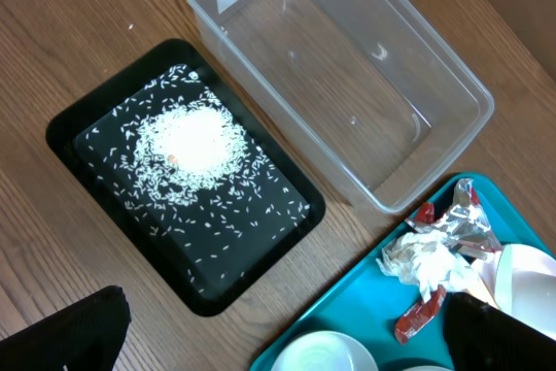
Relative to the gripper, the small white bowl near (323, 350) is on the right.
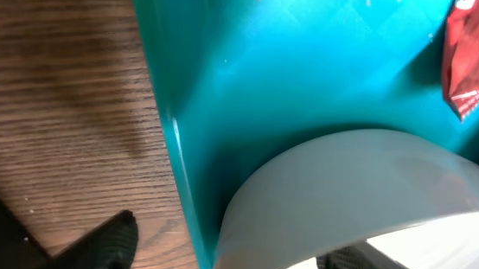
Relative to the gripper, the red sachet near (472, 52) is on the right.
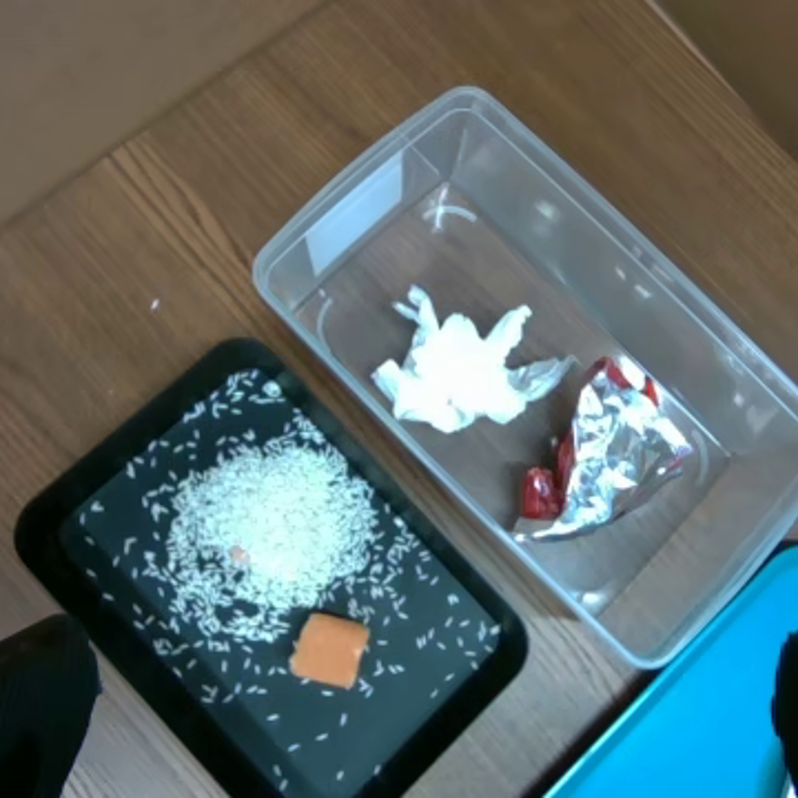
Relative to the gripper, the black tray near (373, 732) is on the left.
